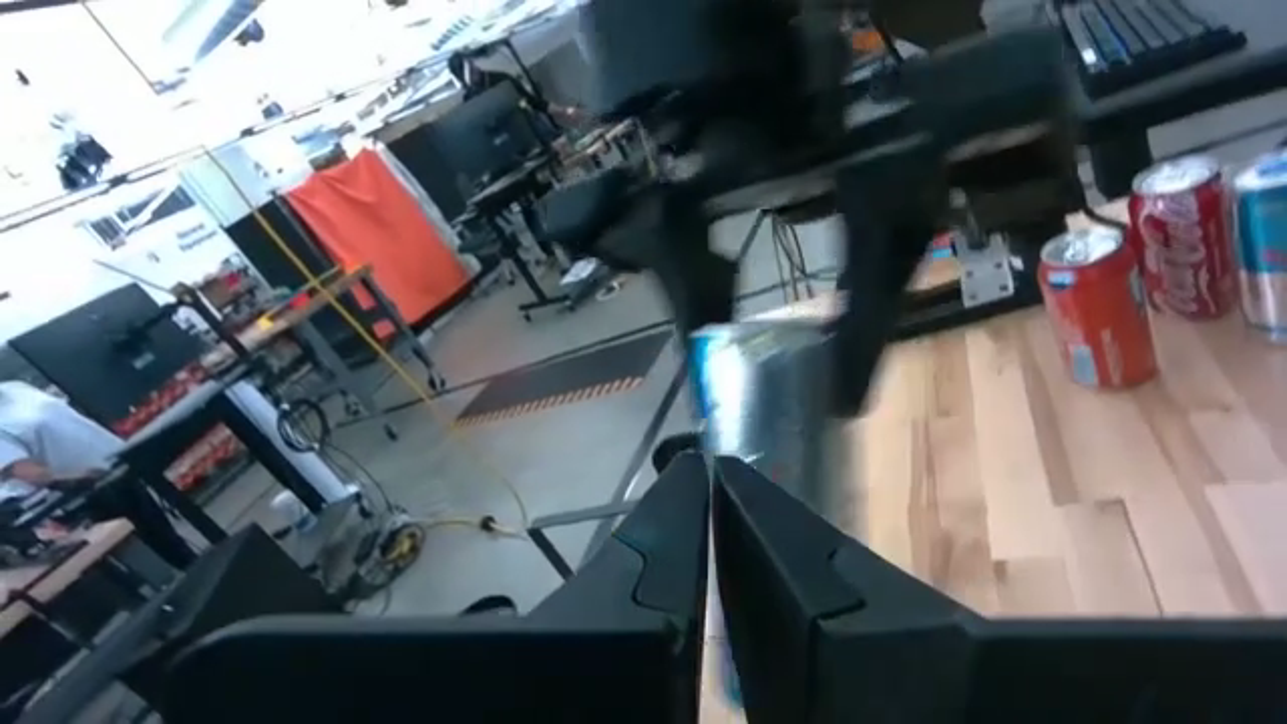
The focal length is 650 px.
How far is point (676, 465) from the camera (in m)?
0.10
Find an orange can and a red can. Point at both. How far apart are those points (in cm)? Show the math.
Orange can: at (1088, 272), depth ≈ 48.3 cm
Red can: at (1181, 242), depth ≈ 51.4 cm
Offset across the image ≈ 10.0 cm
Depth offset = 51.4 − 48.3 = 3.1 cm
Distance = √(offset across the image² + depth offset²) = √(10.0² + 3.1²) = 10.5 cm
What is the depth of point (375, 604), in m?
2.66
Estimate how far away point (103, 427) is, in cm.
245.6
